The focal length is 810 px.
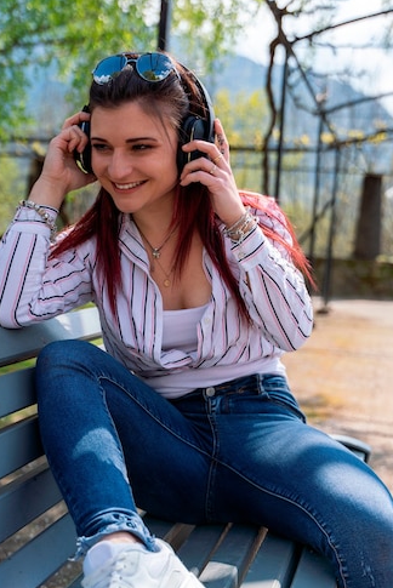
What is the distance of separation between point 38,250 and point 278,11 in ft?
11.7

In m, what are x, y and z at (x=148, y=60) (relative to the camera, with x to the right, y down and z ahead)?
(-0.12, -0.58, 2.00)

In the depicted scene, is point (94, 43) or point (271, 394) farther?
point (94, 43)

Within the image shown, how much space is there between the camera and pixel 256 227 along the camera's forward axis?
2.01 m

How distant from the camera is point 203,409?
83.2 inches

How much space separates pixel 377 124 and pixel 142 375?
12.5 meters

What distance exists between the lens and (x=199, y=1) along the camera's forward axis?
383 inches

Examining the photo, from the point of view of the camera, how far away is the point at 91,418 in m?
1.74

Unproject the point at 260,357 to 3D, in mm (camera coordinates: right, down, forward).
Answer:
(170, 169, 2184)

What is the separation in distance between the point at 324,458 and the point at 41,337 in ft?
2.61

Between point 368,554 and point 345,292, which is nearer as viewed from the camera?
point 368,554

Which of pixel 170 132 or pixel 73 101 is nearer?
pixel 170 132

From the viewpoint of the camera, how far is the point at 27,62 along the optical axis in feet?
35.4

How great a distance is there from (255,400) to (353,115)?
56.3 feet

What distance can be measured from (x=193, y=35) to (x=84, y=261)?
921 cm

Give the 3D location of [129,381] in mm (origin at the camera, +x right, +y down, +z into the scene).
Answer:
(-160, 208, 1949)

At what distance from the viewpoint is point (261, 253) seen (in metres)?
1.98

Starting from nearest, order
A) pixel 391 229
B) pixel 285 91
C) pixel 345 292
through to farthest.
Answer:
pixel 285 91 → pixel 345 292 → pixel 391 229

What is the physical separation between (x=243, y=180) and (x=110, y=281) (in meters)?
18.1

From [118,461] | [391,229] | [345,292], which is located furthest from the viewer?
[391,229]

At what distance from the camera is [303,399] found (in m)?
5.77

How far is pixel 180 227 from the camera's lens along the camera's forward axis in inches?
86.0

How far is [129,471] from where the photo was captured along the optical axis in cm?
201
